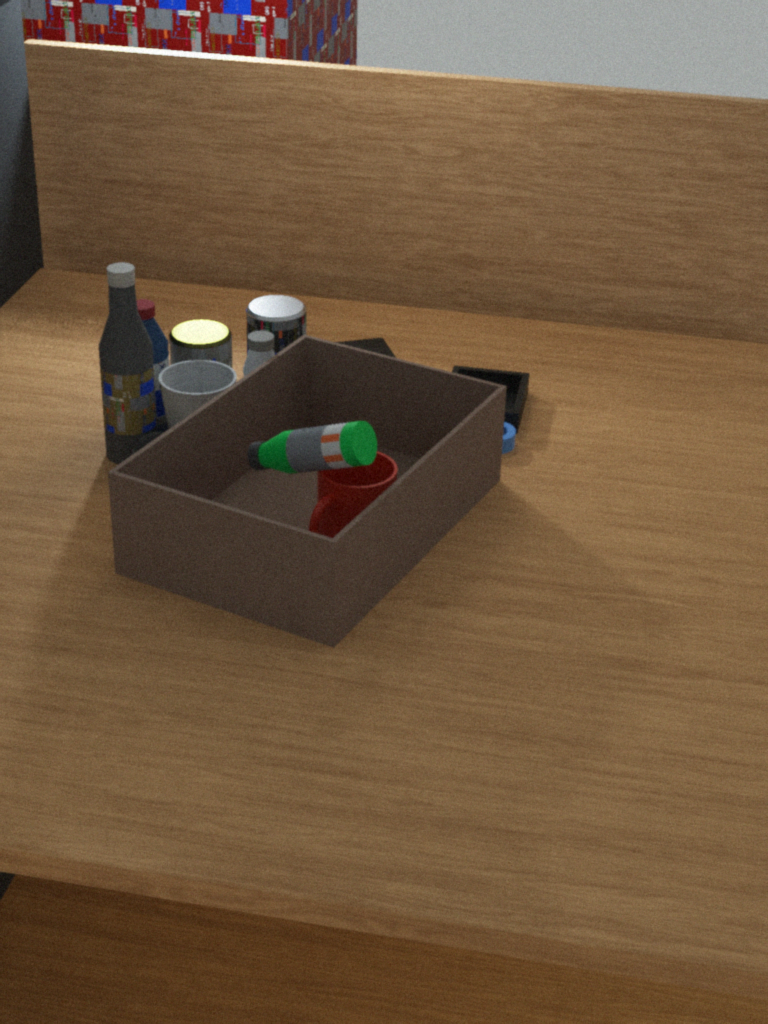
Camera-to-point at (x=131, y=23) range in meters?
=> 2.91
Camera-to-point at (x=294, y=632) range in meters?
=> 1.61
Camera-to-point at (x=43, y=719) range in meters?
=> 1.49
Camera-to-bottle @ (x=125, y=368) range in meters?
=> 1.83
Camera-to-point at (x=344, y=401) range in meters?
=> 1.94
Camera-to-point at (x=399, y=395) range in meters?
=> 1.90
